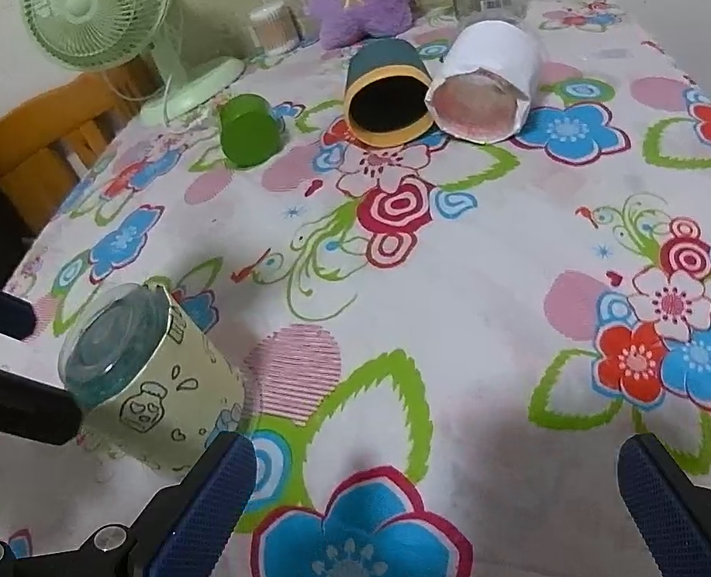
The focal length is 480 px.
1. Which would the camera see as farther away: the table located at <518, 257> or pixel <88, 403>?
the table located at <518, 257>
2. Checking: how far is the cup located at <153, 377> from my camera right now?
approximately 16.7 cm
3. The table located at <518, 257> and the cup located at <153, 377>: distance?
approximately 17.3 cm
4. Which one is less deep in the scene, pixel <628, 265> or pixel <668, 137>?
pixel <628, 265>
